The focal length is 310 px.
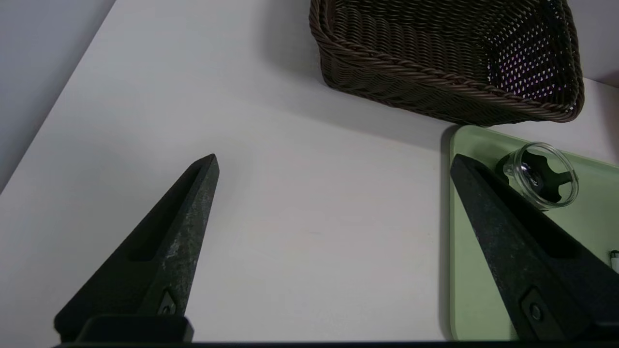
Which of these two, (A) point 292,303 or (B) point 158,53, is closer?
(A) point 292,303

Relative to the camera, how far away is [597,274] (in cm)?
7.0

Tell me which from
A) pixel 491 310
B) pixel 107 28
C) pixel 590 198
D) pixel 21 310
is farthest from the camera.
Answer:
pixel 590 198

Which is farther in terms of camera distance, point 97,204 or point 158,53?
point 158,53

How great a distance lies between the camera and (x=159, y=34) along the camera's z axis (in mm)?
364

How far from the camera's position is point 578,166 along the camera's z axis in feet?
1.380

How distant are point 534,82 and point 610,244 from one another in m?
0.223

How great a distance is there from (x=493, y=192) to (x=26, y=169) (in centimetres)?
36.4

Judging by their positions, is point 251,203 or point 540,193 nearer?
point 251,203

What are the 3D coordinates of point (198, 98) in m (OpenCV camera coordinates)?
(-0.119, -0.081, 0.343)

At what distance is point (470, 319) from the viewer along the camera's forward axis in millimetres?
313

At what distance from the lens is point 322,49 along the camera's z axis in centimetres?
29.1

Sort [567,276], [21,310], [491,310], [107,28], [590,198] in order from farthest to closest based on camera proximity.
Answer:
[590,198], [107,28], [491,310], [21,310], [567,276]

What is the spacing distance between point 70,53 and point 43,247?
0.205m

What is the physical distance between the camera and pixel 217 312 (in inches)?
10.69

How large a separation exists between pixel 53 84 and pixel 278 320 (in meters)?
0.325

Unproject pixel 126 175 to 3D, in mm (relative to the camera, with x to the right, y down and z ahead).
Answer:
(-173, 3, 298)

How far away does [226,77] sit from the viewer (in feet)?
1.184

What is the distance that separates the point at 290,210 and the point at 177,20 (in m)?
0.270

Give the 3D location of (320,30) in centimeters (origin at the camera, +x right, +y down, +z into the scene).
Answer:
(1.3, -12.7, 28.0)

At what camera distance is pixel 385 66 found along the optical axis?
0.285 m

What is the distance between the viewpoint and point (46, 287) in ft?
0.828

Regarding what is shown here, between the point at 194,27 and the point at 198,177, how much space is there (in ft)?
1.112
